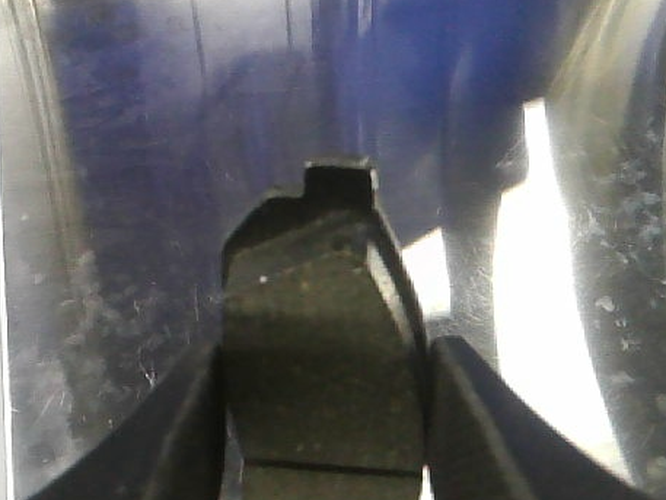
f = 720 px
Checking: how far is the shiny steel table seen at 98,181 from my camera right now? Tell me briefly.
Roughly 42.1cm from the viewpoint.

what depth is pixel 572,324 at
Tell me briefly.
Depth: 42.0cm.

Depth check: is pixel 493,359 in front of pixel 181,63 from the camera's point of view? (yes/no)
Yes

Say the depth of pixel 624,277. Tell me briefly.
Its depth is about 44.4cm.

